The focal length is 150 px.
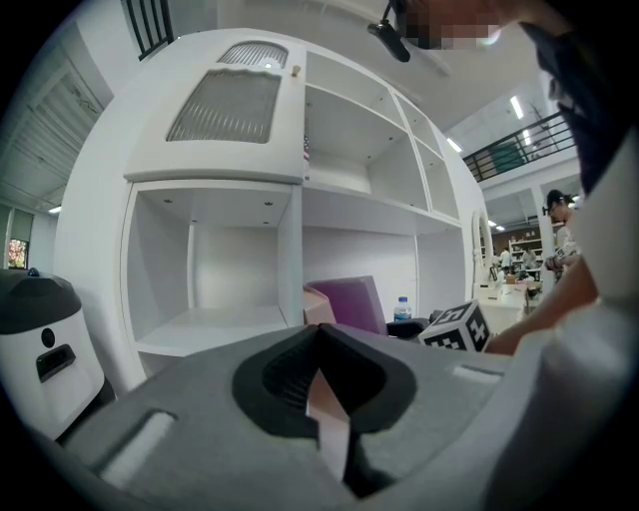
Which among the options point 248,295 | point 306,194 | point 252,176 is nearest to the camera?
point 252,176

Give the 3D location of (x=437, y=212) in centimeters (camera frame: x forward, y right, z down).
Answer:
(40.6, 38.6, -13.4)

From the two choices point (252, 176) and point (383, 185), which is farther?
point (383, 185)

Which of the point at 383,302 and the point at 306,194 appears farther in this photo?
the point at 383,302

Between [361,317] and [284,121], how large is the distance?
39.6cm

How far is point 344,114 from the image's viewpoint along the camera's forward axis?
1.173 feet

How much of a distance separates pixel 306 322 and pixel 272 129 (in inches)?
12.58

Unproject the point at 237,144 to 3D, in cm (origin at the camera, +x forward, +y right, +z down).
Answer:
(18.3, -12.4, -16.6)

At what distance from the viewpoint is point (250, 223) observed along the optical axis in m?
0.363

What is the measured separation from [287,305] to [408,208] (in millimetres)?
363

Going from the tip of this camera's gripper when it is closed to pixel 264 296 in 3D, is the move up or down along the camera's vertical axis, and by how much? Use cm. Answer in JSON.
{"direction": "down", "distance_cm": 8.2}

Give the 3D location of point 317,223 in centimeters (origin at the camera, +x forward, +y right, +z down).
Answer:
(46.3, -0.5, -9.4)

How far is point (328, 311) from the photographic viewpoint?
0.220 metres

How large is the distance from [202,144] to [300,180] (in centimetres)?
16.5

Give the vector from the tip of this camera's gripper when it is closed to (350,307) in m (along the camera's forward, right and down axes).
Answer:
(0.176, 0.056, 0.055)

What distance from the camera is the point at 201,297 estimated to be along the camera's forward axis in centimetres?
37.4

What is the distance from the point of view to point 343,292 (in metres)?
0.295

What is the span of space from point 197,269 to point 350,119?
661mm

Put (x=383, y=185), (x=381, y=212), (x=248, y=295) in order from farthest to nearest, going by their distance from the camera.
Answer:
1. (x=383, y=185)
2. (x=248, y=295)
3. (x=381, y=212)

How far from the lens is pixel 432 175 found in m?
0.580

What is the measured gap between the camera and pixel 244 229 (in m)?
0.431

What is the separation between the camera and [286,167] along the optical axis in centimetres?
21.0

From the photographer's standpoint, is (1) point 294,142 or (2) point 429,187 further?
(2) point 429,187

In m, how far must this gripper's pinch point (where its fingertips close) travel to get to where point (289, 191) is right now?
0.197

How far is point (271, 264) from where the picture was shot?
45.6 centimetres

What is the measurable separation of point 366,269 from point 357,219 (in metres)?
0.263

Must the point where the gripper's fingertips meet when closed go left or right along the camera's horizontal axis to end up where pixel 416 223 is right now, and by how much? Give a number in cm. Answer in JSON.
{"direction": "right", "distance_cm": 32.7}
